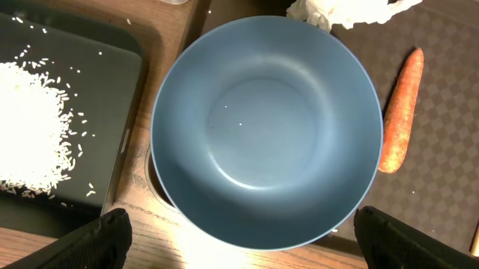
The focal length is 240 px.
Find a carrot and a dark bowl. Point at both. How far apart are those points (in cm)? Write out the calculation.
Carrot: at (400, 113), depth ≈ 24.4 cm
Dark bowl: at (266, 122), depth ≈ 25.2 cm
Gap in the image plane ≈ 13.5 cm
Depth gap = 25.2 − 24.4 = 0.8 cm
Total distance = √(gap in the image plane² + depth gap²) = √(13.5² + 0.8²) = 13.5 cm
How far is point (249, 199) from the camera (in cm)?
25.0
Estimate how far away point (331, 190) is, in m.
0.236
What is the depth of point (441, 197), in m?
0.279
